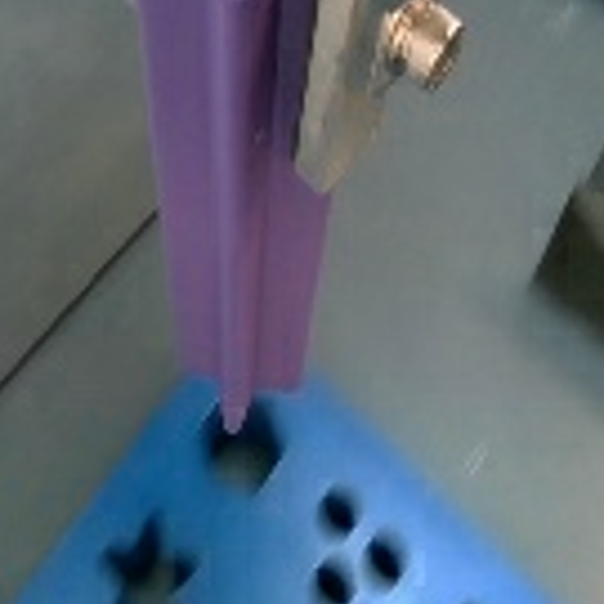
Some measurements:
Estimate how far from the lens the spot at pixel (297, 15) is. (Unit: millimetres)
roughly 125mm
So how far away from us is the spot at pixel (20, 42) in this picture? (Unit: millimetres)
roughly 404mm
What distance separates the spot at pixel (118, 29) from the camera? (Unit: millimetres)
roughly 443mm
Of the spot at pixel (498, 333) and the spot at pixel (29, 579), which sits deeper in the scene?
the spot at pixel (498, 333)
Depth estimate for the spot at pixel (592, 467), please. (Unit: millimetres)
roughly 433mm
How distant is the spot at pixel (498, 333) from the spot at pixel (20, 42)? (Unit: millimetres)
roughly 328mm
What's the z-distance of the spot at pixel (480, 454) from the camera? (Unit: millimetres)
roughly 431mm
